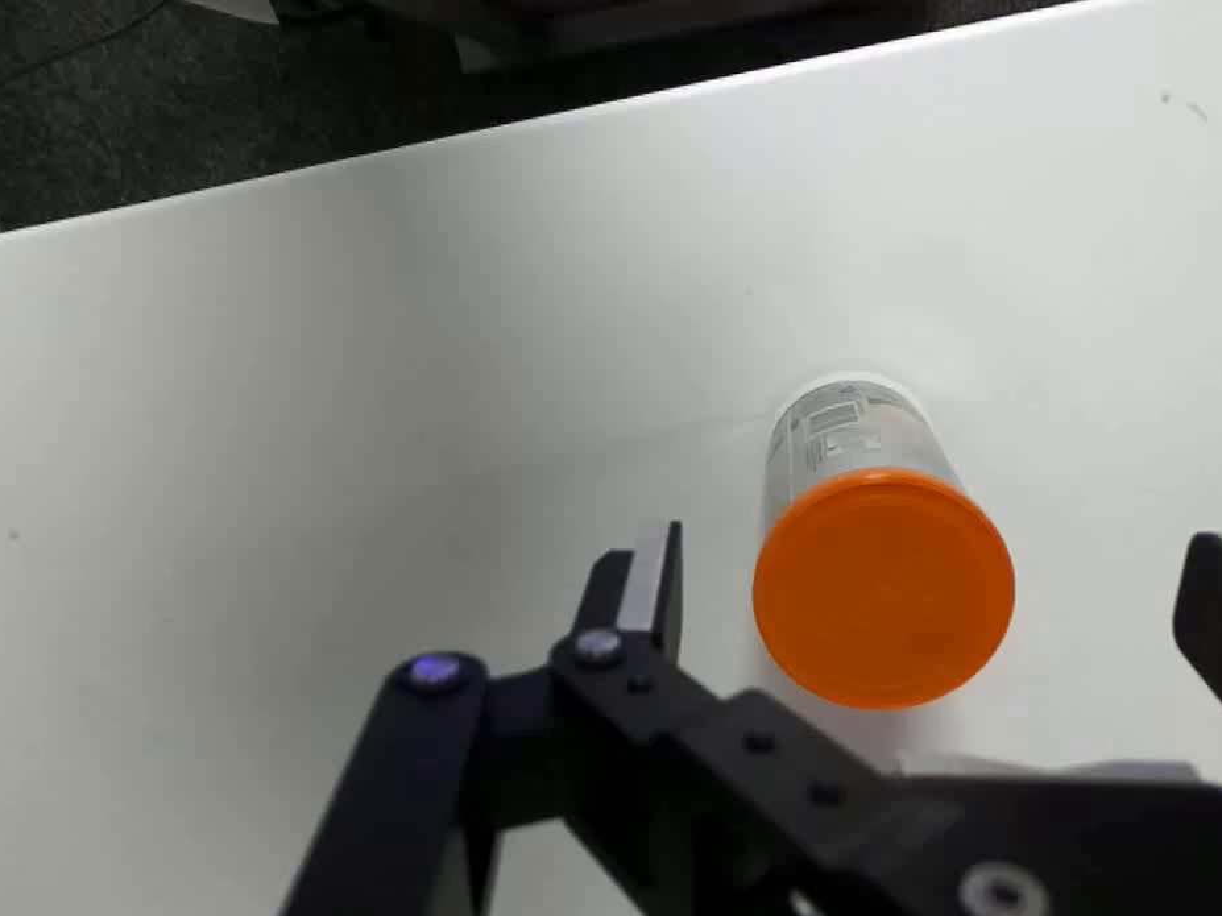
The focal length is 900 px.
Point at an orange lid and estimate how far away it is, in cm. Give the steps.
Location: (882, 595)
Edge pixels: (754, 587), (1013, 587)
Size in the image = 1013 - 754 = 259 px
Real size ≈ 7.6 cm
Depth = focal length * real size / size in the image = 900 * 7.6 / 259 = 26.4 cm
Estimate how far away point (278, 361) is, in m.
0.40
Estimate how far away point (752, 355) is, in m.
0.38
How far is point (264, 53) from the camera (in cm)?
121.7
